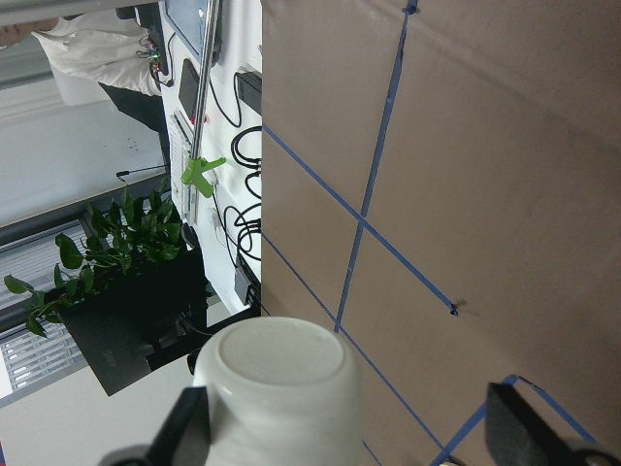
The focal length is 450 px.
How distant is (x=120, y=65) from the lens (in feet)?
4.982

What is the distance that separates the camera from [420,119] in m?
0.422

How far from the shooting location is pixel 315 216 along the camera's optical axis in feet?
2.182

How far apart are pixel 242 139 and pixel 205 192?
0.270 m

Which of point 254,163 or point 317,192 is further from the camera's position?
point 254,163

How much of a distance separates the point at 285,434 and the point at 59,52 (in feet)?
5.228

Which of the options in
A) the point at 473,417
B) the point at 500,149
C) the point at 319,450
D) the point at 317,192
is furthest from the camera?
the point at 317,192

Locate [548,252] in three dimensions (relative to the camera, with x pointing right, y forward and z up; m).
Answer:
(0.191, 0.364, -0.016)

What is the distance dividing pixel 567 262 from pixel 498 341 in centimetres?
13.0

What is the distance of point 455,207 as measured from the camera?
429mm

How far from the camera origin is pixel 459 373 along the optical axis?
524 millimetres

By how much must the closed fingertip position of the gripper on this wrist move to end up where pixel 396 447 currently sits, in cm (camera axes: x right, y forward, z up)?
(12.7, 58.4, -29.5)

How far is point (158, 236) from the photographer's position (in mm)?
2951

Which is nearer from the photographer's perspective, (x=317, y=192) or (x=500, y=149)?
(x=500, y=149)

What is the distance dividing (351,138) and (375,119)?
51mm

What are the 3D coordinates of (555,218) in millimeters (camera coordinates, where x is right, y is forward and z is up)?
(187, 348, 11)

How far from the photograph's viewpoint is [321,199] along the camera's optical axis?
63.0 centimetres

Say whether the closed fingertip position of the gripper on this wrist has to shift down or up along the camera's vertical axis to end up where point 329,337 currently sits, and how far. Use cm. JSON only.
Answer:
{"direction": "up", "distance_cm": 2.0}

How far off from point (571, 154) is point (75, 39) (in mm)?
1477

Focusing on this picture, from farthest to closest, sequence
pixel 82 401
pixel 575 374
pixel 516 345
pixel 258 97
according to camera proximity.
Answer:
pixel 82 401 → pixel 258 97 → pixel 516 345 → pixel 575 374

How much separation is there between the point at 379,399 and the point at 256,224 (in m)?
0.428

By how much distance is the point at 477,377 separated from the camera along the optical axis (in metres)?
0.499

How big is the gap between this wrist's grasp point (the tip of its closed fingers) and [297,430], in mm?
29

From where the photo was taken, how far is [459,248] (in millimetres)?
445

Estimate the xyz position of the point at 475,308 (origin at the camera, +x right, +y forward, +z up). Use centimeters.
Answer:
(16.6, 46.0, -7.7)

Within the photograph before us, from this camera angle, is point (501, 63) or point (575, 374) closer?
point (501, 63)

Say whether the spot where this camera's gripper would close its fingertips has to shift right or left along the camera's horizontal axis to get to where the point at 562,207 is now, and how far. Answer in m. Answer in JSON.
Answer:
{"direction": "right", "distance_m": 0.176}
